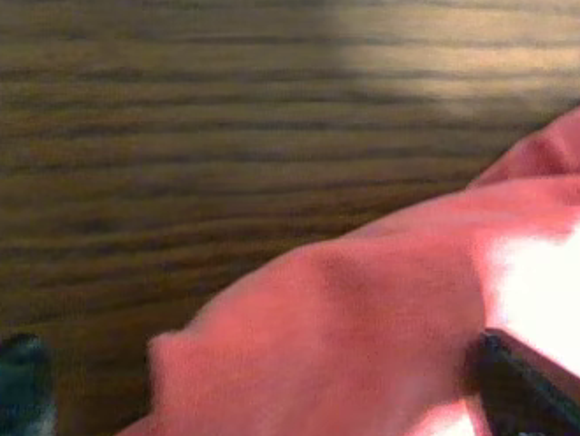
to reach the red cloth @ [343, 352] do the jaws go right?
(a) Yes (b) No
a
